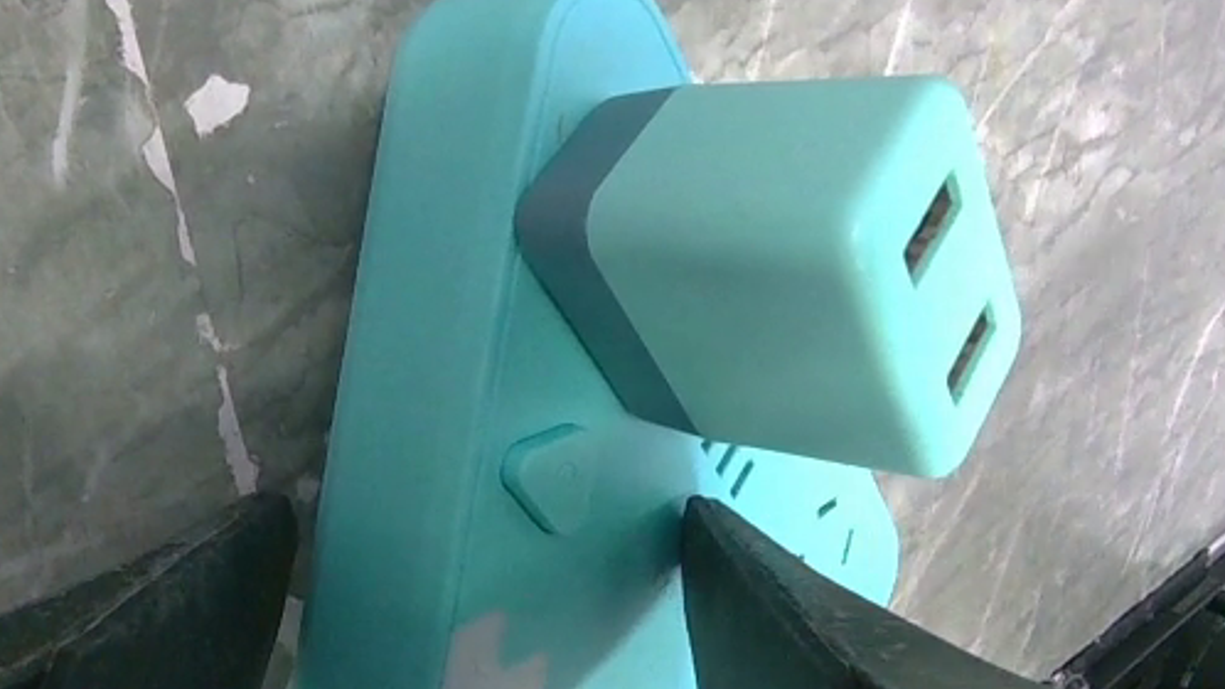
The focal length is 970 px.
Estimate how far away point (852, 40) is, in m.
0.193
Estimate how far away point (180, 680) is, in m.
0.106
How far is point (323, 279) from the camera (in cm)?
14.5
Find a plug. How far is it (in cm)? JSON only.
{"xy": [773, 259], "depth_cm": 9.0}
